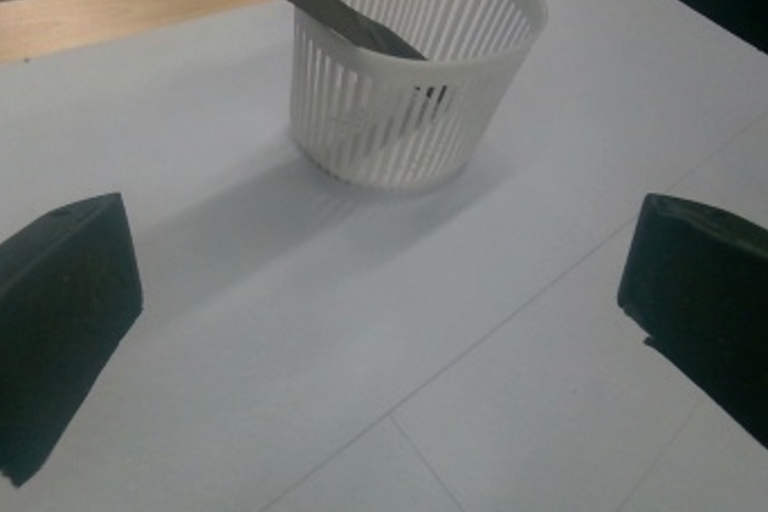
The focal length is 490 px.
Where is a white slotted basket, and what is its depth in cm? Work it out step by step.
Location: (391, 115)
Edges: (293, 87), (506, 87)
Span in the image = 506 − 293 = 213 px
Real span ≈ 11.2 cm
Distance from the camera = focal length × real span / span in the image = 490 × 11.2 / 213 = 25.8 cm
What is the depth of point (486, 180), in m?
0.313
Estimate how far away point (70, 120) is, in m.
0.281
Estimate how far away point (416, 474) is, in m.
0.204
